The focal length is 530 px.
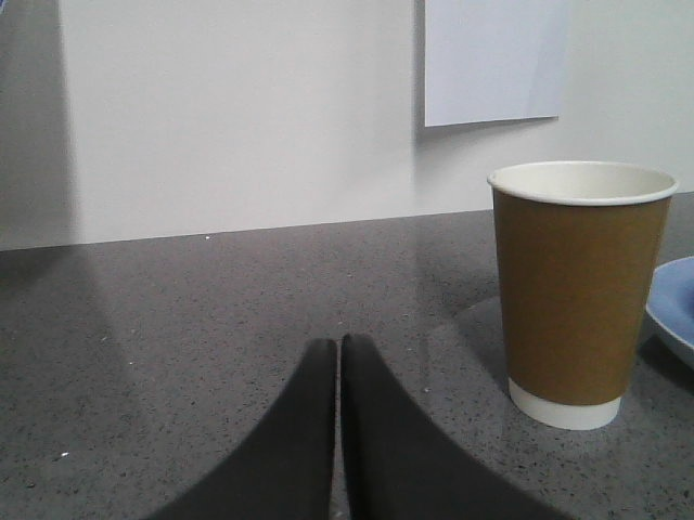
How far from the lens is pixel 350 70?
629 mm

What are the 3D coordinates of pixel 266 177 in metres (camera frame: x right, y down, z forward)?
(-0.083, -0.077, 0.661)

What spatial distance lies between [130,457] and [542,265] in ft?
0.78

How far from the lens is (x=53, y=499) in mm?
267

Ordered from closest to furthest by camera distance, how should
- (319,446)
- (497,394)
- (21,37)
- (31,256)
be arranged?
(319,446) < (497,394) < (21,37) < (31,256)

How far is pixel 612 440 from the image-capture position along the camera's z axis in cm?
28.1

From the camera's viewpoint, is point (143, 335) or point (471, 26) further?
point (471, 26)

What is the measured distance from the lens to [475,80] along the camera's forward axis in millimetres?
614

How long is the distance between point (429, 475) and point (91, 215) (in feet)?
2.19

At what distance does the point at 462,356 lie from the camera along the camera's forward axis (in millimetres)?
365

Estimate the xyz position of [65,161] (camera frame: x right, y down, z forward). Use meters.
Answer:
(-0.315, -0.092, 0.634)

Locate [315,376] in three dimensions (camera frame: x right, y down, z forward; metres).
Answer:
(-0.003, 0.024, 0.095)

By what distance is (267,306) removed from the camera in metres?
0.46

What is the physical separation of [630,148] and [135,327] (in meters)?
0.62

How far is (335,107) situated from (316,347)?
560 millimetres

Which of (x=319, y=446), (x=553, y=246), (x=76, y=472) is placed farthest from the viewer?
(x=76, y=472)

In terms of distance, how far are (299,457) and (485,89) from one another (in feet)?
2.02

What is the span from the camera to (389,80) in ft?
2.08

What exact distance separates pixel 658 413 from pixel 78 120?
2.027 ft

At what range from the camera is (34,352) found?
1.353 feet

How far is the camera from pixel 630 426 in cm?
28.9

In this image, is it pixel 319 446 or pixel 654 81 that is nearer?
pixel 319 446
